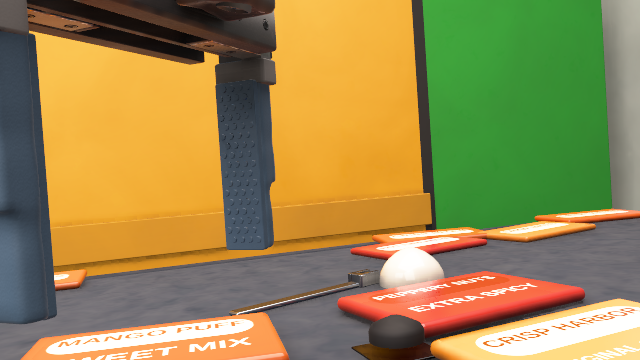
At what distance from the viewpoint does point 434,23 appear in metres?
1.889

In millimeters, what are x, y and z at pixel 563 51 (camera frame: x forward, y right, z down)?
(2078, 864, -456)

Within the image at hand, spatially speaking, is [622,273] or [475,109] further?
[475,109]

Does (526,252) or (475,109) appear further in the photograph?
(475,109)

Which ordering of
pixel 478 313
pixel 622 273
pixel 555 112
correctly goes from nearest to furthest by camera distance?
pixel 478 313
pixel 622 273
pixel 555 112

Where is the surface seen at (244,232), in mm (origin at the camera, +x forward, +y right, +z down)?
(260, -34, 23)

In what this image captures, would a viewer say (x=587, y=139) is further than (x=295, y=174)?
Yes

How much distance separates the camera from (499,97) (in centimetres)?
198.0

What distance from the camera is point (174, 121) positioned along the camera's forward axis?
5.237ft

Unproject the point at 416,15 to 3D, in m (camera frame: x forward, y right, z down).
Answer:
(1.864, 0.307, -0.523)

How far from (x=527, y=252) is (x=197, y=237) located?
0.974 metres

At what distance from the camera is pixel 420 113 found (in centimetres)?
186.9

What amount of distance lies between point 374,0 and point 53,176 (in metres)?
1.057

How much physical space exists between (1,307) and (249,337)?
0.351 m

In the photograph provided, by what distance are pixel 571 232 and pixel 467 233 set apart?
0.588 ft

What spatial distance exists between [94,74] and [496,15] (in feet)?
4.251

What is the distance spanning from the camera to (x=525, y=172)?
201.9 centimetres

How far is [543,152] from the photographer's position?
204.7 cm

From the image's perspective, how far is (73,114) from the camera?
150.5 centimetres

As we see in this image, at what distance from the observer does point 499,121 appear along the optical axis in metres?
1.980

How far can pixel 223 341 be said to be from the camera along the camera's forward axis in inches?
18.81

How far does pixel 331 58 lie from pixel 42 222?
65.18 inches

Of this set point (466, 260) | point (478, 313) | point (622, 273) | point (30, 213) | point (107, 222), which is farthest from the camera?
point (107, 222)
